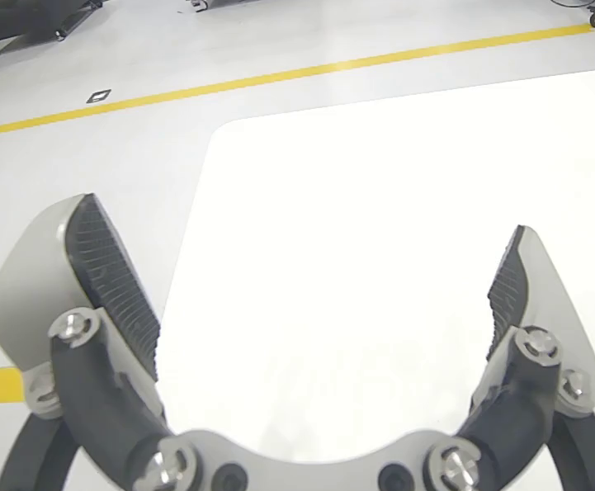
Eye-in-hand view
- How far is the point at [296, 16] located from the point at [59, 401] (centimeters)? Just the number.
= 276.4
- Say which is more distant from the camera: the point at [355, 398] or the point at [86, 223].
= point at [355, 398]
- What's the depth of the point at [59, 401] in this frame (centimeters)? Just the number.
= 7.7
